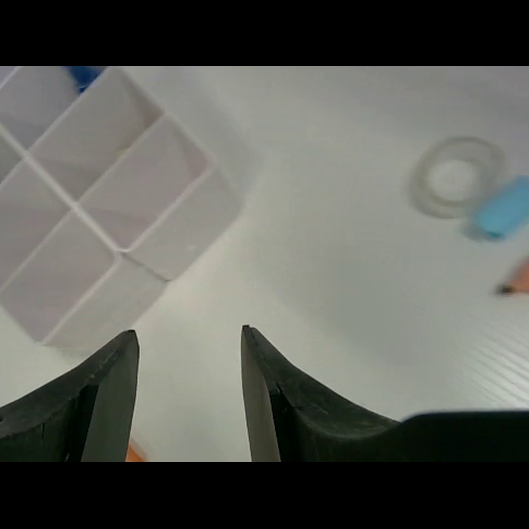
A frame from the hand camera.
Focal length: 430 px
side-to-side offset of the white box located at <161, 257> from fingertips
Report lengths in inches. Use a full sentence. The sideways correction needed to align the end effector with the white box located at <161, 257> is 1.0 inches to the left.
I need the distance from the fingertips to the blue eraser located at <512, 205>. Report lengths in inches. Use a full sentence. From the end effector fingertips to the blue eraser located at <512, 205> it is 9.4 inches.
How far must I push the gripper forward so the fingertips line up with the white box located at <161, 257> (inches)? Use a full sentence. Looking down the gripper's axis, the fingertips are behind the white box located at <161, 257> by 5.7 inches.
